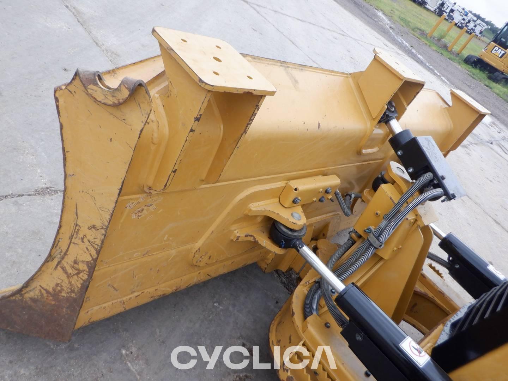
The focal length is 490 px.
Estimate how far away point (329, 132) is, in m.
1.628
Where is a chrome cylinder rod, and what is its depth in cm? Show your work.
Pixel: (320, 267)
Edges: (298, 245), (342, 290)
Span in pixels = sqrt((342 - 298)^2 + (290 - 245)^2) = 63 px
True span ≈ 19.9 cm
Distance from the camera = focal length * true span / span in pixels = 490 * 19.9 / 63 = 154.8 cm
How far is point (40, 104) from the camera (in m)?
2.256
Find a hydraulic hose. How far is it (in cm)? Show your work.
Pixel: (362, 248)
Edges: (307, 317), (429, 172)
Span in pixels = sqrt((429 - 307)^2 + (317 - 172)^2) = 189 px
True span ≈ 63.4 cm
Distance from the camera = focal length * true span / span in pixels = 490 * 63.4 / 189 = 164.4 cm
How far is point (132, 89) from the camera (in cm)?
109.7
